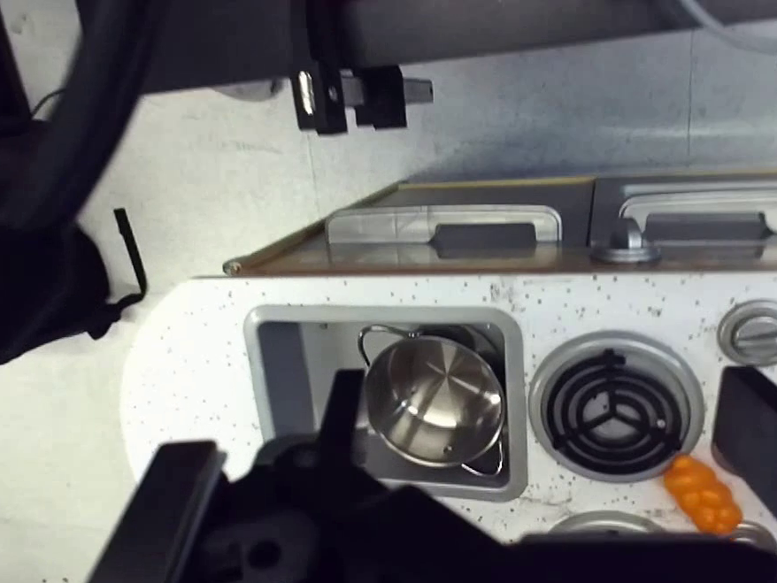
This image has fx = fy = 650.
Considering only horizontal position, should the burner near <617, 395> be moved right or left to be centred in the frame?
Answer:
left
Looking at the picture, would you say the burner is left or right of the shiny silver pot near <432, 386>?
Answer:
right
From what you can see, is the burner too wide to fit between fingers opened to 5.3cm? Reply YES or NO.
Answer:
YES.
